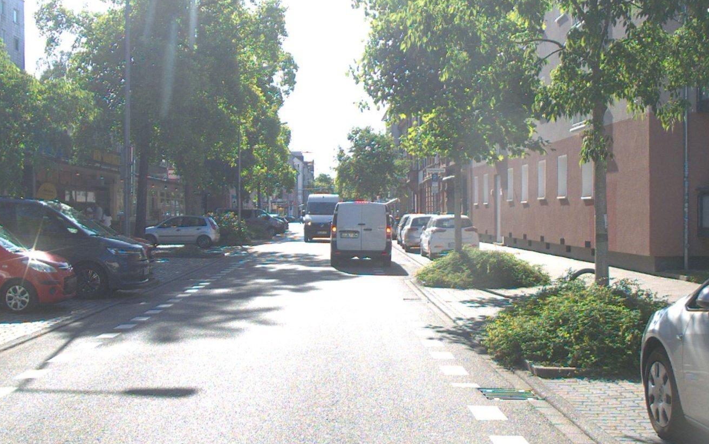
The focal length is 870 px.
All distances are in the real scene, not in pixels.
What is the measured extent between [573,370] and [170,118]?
2514 centimetres

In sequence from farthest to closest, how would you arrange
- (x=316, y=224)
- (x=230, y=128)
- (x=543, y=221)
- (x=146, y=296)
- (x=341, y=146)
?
(x=341, y=146) > (x=316, y=224) > (x=230, y=128) > (x=543, y=221) > (x=146, y=296)

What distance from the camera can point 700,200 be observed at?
20728mm

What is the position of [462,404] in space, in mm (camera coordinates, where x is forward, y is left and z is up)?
(7260, -896, -1450)

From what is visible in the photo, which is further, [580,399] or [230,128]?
[230,128]

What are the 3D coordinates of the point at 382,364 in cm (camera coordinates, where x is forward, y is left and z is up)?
(925, -30, -144)

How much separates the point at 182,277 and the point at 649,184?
12.2m

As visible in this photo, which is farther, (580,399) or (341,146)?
(341,146)

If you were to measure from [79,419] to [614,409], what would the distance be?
427 cm

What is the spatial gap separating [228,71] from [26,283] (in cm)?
2710

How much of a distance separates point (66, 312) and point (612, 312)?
31.4 feet

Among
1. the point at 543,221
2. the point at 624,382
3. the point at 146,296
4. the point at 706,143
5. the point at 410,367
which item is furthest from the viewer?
the point at 543,221

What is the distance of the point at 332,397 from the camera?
746 centimetres

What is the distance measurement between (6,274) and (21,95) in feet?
20.5

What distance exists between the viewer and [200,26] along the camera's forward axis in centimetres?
4063

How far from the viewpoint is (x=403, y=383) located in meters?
8.08

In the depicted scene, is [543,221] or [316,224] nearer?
[543,221]

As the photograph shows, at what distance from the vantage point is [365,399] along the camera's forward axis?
7.42 m

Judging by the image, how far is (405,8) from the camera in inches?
423

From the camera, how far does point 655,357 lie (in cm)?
643

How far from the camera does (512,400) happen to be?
7.47 metres

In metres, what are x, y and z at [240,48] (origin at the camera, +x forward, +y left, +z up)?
(39.49, 5.17, 7.49)

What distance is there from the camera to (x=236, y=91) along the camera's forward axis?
1677 inches
